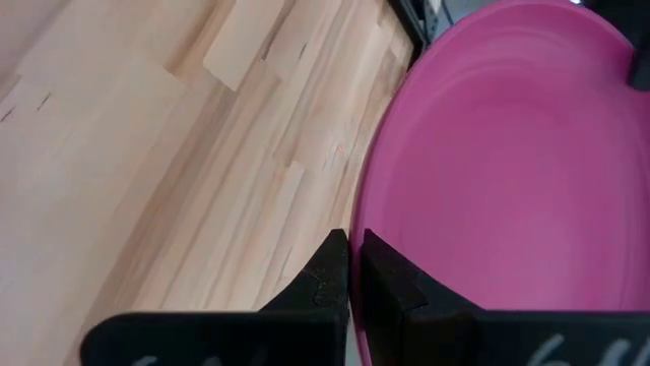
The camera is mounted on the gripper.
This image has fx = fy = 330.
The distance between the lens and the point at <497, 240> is 15.0 cm.
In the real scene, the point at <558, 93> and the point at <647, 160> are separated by 6.6 cm, point to point.
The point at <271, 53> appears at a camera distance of 35.7 cm.
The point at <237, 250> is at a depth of 33.1 cm.
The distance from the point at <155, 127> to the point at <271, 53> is 15.3 cm.
